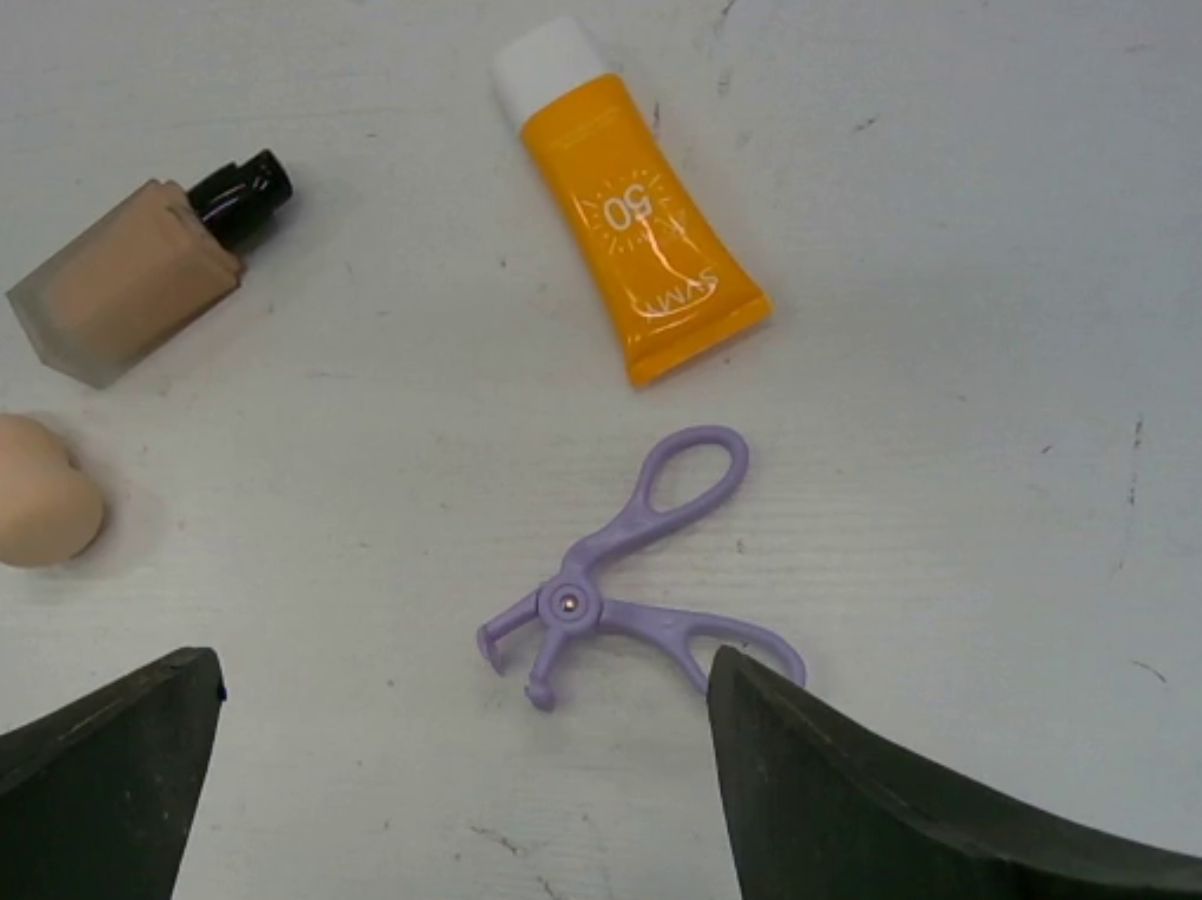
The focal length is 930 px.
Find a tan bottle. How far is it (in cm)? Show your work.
Position in the image: (157, 261)
Edges: (38, 351), (279, 168)
Size in pixels = √((279 − 38)² + (351 − 168)²) = 303 px
Actual size ≈ 9.9 cm
Distance from the camera = focal length × actual size ÷ size in pixels = 930 × 9.9 ÷ 303 = 30.4 cm
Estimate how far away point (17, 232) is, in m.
0.34
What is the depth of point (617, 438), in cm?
28.6
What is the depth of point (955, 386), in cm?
26.6
